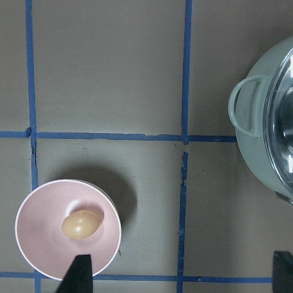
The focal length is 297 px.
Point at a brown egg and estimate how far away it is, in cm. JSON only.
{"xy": [82, 225], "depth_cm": 44.6}
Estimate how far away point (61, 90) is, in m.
0.458
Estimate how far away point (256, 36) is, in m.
0.448
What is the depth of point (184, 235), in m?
0.488
